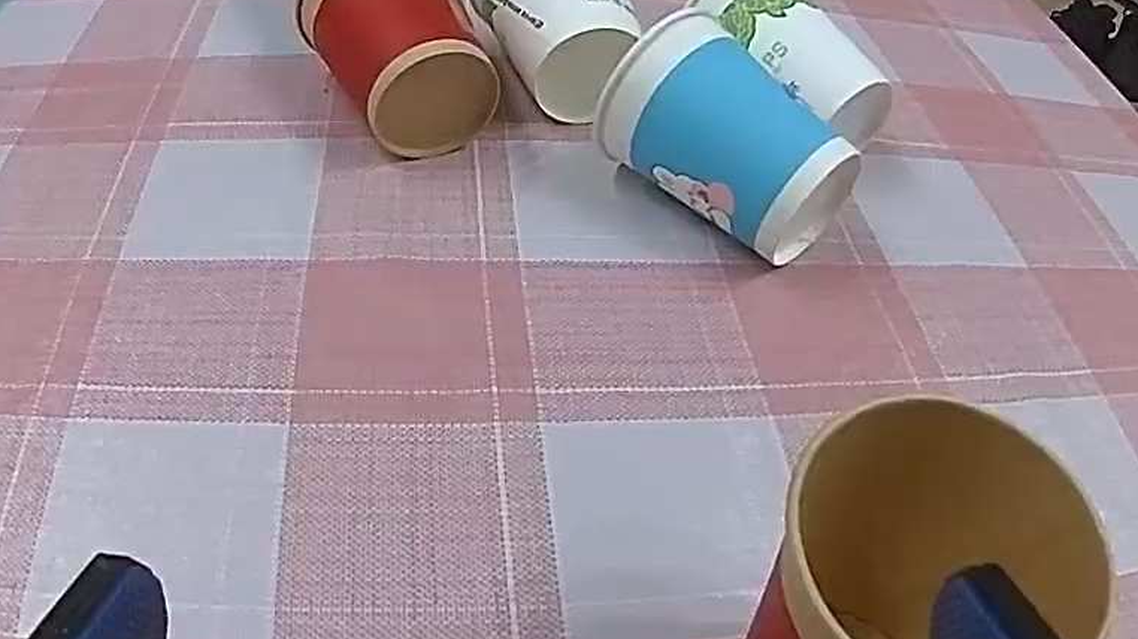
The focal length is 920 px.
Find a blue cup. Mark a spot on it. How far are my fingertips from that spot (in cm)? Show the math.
Where the fingertips would meet: at (545, 542), depth ≈ 13.1 cm
Blue cup: at (698, 120), depth ≈ 32.2 cm
Ahead = object depth - fingertip depth = 32.2 - 13.1 = 19.1 cm
Right of the fingertips ≈ 5.5 cm
Down from the fingertips ≈ -10.1 cm
Distance = sqrt(ahead^2 + right^2 + down^2) = sqrt(19.1^2 + 5.5^2 + (-10.1)^2) = 22.3 cm
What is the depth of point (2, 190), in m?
0.335
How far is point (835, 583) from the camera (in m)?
0.222
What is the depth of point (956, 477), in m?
0.193
